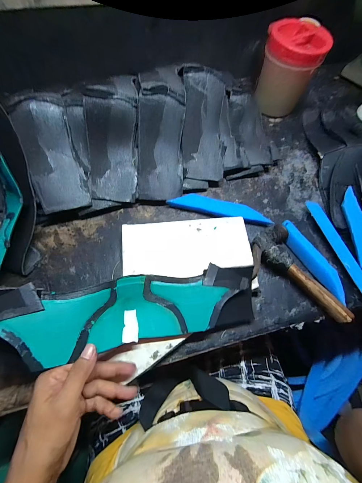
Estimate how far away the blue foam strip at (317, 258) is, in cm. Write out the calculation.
Endpoints: (282, 224), (345, 294)
Actual size ≈ 16.5 cm
Size in pixels = √((345 − 282)² + (294 − 224)²) = 94 px
Focal length ≈ 210 px
Distance = focal length × actual size / size in pixels = 210 × 16.5 / 94 = 36.9 cm
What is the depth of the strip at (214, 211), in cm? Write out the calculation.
Endpoints: (168, 200), (273, 223)
Actual size ≈ 21.2 cm
Size in pixels = √((273 − 168)² + (223 − 200)²) = 107 px
Distance = focal length × actual size / size in pixels = 210 × 21.2 / 107 = 41.6 cm
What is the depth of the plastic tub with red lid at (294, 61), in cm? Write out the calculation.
Endpoints: (318, 21), (260, 111)
Actual size ≈ 23.6 cm
Size in pixels = √((318 − 260)² + (111 − 21)²) = 107 px
Distance = focal length × actual size / size in pixels = 210 × 23.6 / 107 = 46.3 cm
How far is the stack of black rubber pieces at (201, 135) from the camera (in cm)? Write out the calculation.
Endpoints: (203, 68), (203, 188)
Actual size ≈ 23.3 cm
Size in pixels = 188 − 68 = 120 px
Distance = focal length × actual size / size in pixels = 210 × 23.3 / 120 = 40.8 cm
